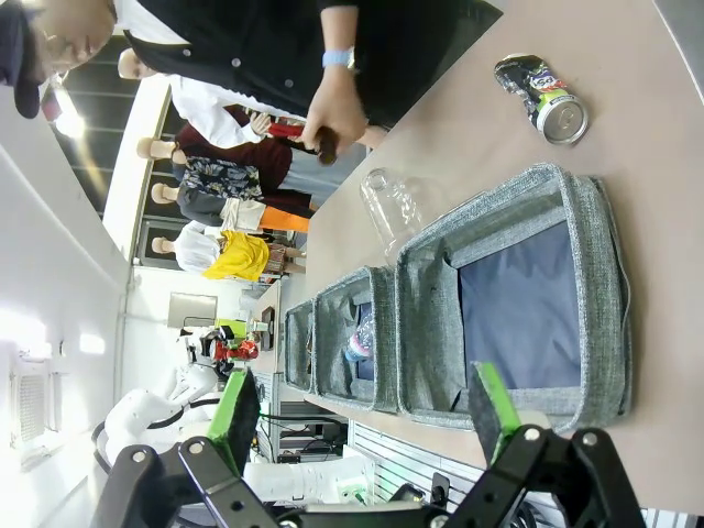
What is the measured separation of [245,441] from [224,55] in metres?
0.69

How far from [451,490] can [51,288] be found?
10.792 ft

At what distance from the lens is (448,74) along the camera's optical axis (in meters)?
0.60

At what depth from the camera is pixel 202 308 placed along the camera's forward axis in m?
5.20

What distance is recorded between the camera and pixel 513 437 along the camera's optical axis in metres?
0.10

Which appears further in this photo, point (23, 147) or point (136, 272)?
point (136, 272)

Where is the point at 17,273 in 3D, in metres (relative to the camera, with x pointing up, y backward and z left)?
(-0.012, -2.049, 2.320)

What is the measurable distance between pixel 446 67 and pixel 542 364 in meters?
0.58

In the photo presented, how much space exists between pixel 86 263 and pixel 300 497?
141.49 inches

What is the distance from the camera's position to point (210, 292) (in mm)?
5311

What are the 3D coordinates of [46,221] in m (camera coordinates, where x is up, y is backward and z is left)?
(0.397, -2.481, 2.428)

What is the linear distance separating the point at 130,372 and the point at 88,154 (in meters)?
2.80

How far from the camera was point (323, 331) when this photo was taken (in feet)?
2.74

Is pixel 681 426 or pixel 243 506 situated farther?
pixel 681 426

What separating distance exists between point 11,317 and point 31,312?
298mm

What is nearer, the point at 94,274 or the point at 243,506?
the point at 243,506

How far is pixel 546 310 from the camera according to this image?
0.37 m

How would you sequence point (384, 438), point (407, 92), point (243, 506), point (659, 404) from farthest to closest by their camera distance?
point (384, 438), point (407, 92), point (659, 404), point (243, 506)

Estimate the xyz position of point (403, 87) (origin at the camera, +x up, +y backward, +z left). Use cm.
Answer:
(37.6, -74.9, -10.3)

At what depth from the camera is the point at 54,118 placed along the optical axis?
8.079ft

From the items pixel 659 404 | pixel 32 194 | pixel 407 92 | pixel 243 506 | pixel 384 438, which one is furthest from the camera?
pixel 32 194

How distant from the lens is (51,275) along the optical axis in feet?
8.51

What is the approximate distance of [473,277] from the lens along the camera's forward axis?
49.3cm
